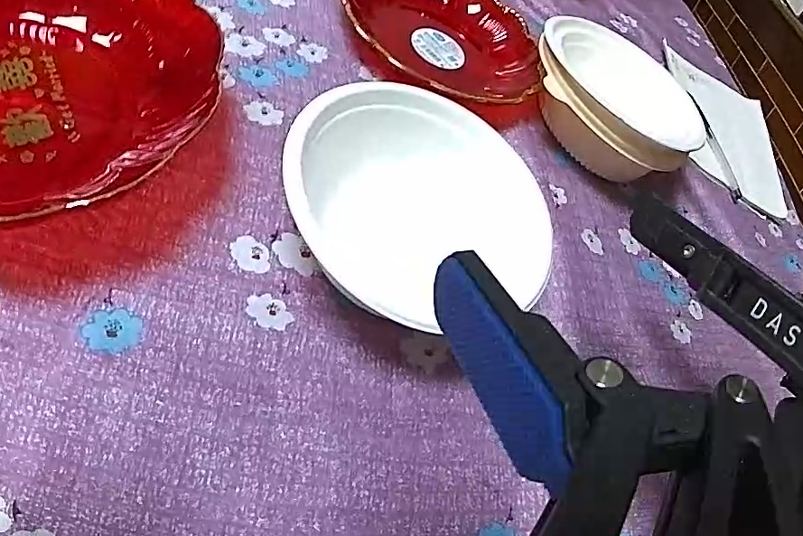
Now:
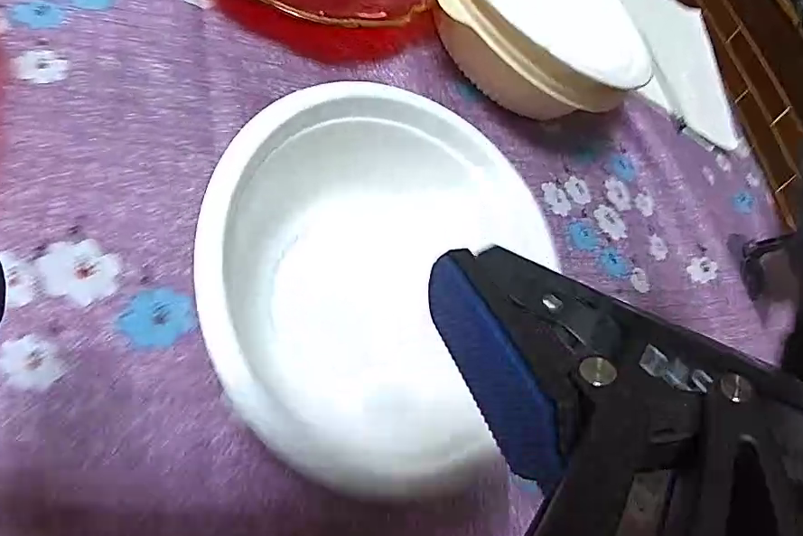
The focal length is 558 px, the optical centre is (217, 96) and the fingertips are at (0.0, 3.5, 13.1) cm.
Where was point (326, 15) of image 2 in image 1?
[465, 92]
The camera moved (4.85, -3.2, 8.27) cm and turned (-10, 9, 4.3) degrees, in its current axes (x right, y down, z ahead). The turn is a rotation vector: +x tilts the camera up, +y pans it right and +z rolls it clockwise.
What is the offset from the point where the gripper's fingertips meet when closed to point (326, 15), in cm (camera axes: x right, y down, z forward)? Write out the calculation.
Match in image 1: (465, 92)
Lens distortion: too large to triangulate
Depth ≈ 25.4 cm
Right of the camera = (x - centre x) · depth / focal length = (326 - 217) · 25.4 / 558 = 5.0 cm
Down from the camera = (y - centre y) · depth / focal length = (15 - 96) · 25.4 / 558 = -3.7 cm
From the fingertips = (right, down, depth) - fingertips = (5.0, -3.7, 25.4) - (0.0, 3.5, 13.1) = (5.0, -7.2, 12.3) cm
Between the fingers? no
